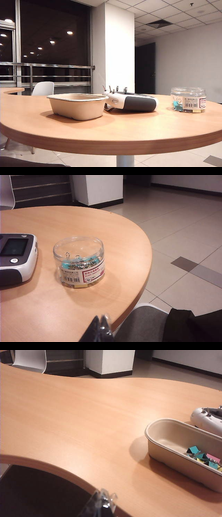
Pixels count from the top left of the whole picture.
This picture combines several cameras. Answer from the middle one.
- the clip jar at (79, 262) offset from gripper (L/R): left 2.1 in
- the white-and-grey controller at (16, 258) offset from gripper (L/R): left 7.4 in
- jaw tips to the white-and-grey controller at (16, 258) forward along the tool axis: 7.9 in
